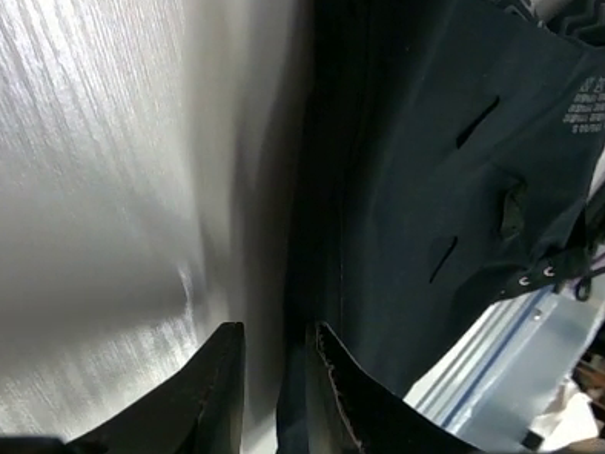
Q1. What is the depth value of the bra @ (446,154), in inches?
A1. 6.6 inches.

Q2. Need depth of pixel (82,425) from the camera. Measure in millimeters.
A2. 132 millimeters.

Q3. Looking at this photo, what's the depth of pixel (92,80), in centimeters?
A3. 10.0 centimeters.

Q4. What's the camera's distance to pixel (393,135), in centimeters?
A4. 13.5 centimeters.

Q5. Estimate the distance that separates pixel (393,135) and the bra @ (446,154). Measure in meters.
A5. 0.037 meters.

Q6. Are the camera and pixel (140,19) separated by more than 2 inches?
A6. Yes.

